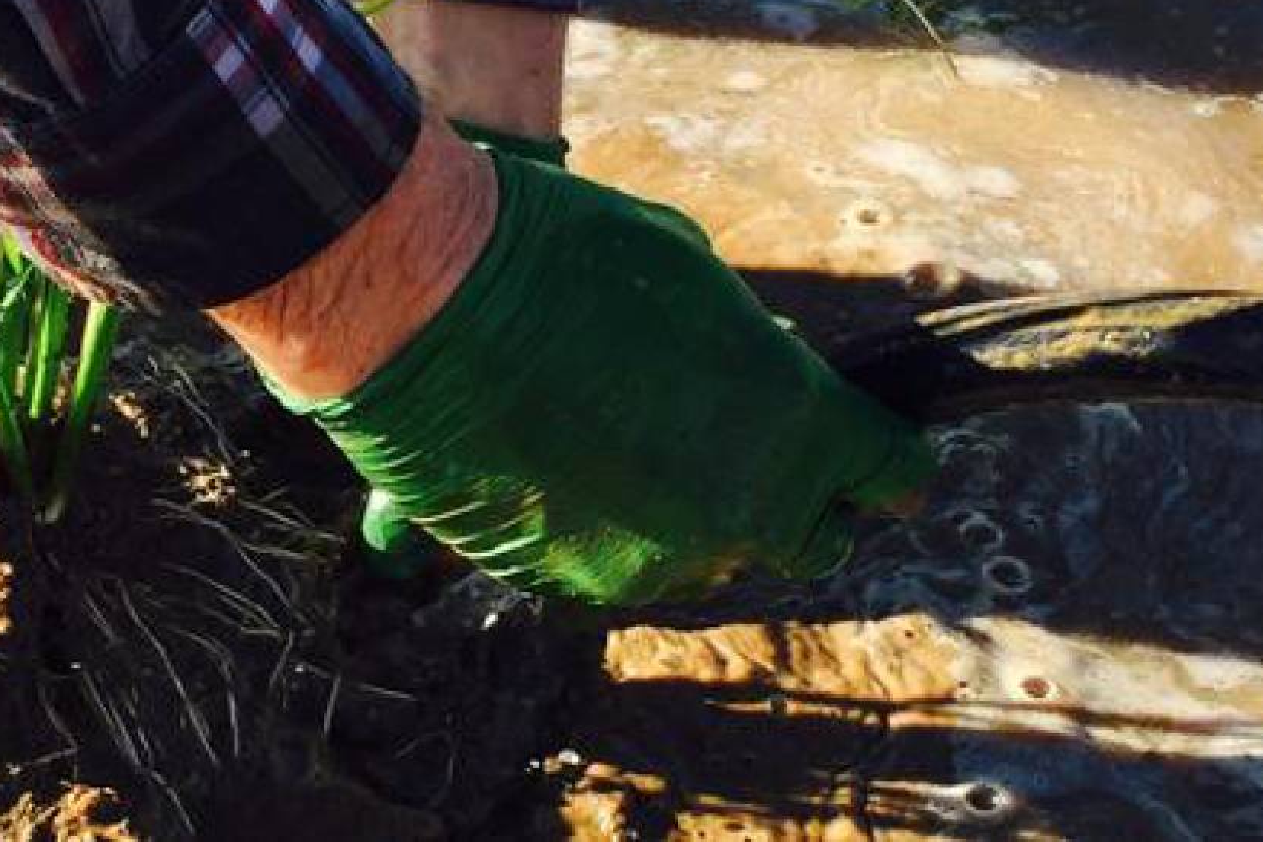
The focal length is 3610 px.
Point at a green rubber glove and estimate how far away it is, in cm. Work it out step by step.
Pixel: (616, 409)
Endpoints: (286, 400), (922, 481)
Apparent size = sqrt((922 - 286)^2 + (481 - 400)^2) = 641 px
Actual size ≈ 13.5 cm
Depth = focal length * actual size / apparent size = 3610 * 13.5 / 641 = 76.0 cm
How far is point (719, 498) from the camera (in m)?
0.779
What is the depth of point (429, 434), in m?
0.735
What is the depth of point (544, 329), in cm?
73.5
